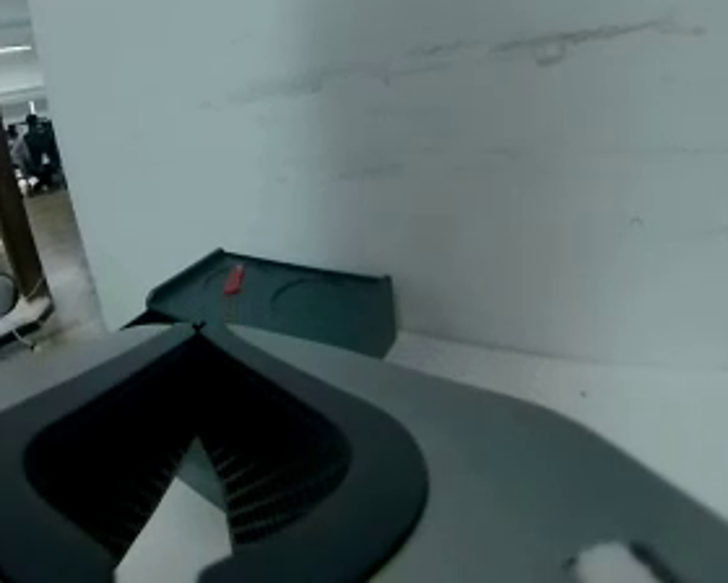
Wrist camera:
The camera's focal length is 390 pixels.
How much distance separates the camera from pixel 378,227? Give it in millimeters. 420
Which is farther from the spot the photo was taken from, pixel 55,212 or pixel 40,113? pixel 40,113
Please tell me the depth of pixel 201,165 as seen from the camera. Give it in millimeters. 485
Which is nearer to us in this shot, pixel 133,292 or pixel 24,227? pixel 133,292
